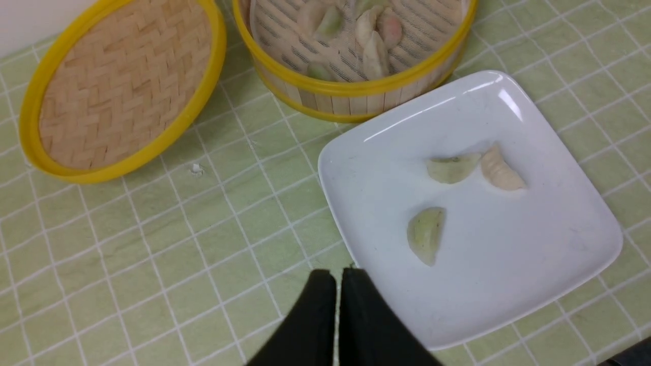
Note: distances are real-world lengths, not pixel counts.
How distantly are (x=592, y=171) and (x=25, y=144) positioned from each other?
596 millimetres

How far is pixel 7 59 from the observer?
577 mm

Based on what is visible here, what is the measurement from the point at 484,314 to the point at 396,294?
0.082m

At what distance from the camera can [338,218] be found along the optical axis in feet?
1.486

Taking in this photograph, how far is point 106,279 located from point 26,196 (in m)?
0.141

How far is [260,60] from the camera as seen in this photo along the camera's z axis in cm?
46.6

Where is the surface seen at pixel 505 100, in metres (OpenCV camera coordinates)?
(0.187, -0.093, 0.485)

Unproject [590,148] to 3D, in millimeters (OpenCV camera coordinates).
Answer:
(270, -42, 475)

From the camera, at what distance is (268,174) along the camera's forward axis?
49.3cm

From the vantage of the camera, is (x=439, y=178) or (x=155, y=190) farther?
(x=155, y=190)

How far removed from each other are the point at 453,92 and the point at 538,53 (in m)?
0.114

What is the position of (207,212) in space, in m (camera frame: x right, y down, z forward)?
(-0.128, 0.025, 0.487)

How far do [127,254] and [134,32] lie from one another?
0.867 feet

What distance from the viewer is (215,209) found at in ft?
1.599

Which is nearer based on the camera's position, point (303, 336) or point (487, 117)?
point (303, 336)

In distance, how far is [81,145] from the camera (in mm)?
498

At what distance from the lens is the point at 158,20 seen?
1.761ft

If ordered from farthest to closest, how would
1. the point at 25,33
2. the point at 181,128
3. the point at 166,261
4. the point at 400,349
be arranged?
1. the point at 25,33
2. the point at 166,261
3. the point at 181,128
4. the point at 400,349

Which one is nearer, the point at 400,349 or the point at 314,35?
the point at 400,349

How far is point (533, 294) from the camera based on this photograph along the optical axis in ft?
1.407

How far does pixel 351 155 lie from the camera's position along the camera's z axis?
1.580ft

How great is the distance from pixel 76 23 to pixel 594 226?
61.8 cm

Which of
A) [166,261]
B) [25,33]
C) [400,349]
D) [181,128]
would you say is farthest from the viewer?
[25,33]
